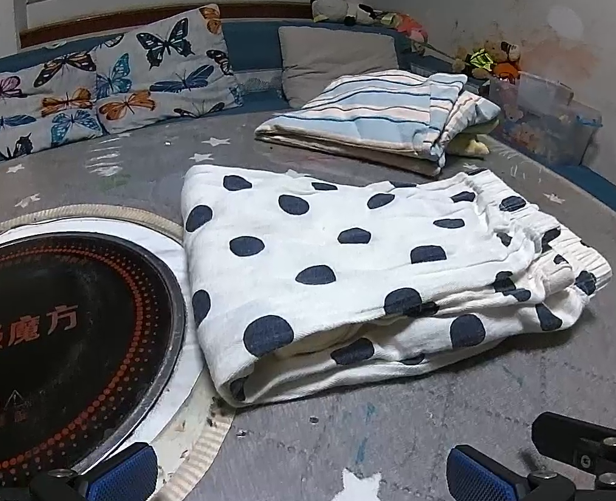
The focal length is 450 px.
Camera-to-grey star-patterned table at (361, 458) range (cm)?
Around 17.4 cm.

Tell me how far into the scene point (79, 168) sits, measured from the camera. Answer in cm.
Close to 42.3 cm.

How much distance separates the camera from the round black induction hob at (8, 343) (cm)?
About 22.0 cm.

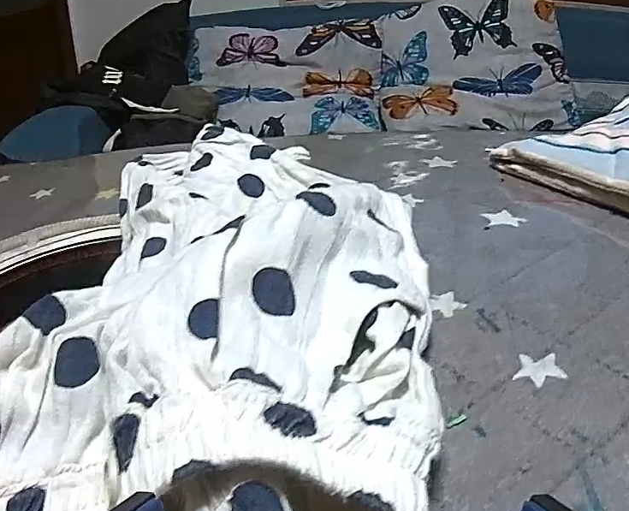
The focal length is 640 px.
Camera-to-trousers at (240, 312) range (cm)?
Around 23.5 cm.

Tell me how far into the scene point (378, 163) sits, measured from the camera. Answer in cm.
Close to 52.7 cm.

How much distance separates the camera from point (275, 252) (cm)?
About 26.9 cm.

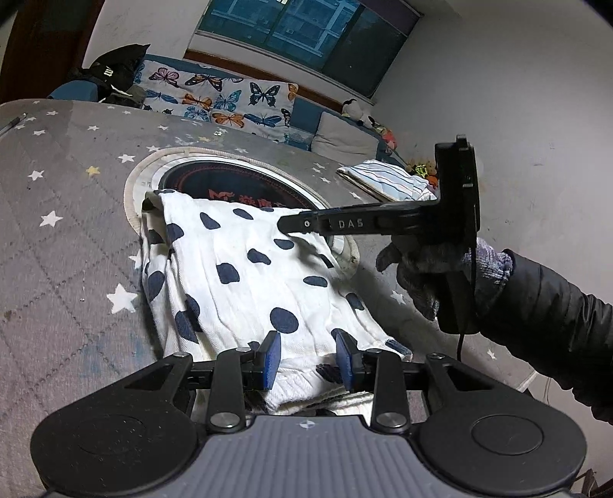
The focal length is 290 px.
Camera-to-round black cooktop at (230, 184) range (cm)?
Around 37.2 cm.

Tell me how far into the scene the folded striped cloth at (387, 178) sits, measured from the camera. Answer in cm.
Close to 66.1 cm.

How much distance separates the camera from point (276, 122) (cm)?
About 181.0 cm.

